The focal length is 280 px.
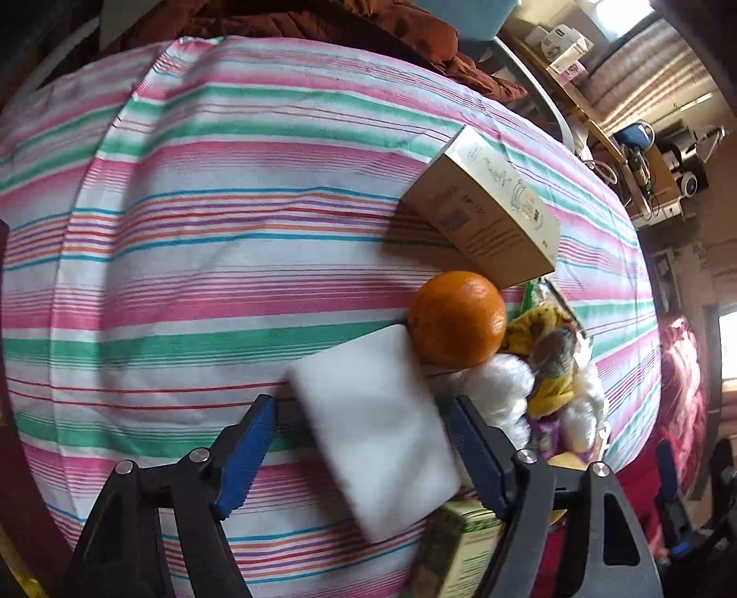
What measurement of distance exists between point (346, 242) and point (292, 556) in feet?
0.565

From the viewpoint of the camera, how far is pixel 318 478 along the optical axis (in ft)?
0.396

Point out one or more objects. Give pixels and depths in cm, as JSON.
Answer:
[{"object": "beige box", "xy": [488, 221], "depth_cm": 14.5}, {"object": "orange", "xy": [456, 318], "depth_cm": 11.8}, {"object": "striped tablecloth", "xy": [231, 276], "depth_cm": 12.4}, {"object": "white sponge block", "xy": [378, 433], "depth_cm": 11.6}]

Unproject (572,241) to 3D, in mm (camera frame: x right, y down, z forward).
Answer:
(239, -92, 248)

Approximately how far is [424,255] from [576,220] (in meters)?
0.269

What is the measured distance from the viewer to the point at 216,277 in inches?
4.79

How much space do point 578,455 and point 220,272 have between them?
0.249m

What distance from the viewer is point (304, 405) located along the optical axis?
0.372ft

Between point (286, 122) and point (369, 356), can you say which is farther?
point (286, 122)

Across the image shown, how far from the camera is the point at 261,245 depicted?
13.2cm

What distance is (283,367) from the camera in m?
0.126

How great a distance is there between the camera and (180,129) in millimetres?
124

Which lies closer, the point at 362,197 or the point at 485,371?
the point at 485,371

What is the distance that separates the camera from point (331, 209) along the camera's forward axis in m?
0.149

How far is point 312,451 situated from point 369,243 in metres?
0.113

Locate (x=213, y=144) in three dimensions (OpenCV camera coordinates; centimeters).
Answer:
(-9.1, -10.8, 13.0)

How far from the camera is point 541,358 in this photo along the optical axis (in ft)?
0.449

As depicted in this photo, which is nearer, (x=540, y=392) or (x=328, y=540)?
(x=328, y=540)
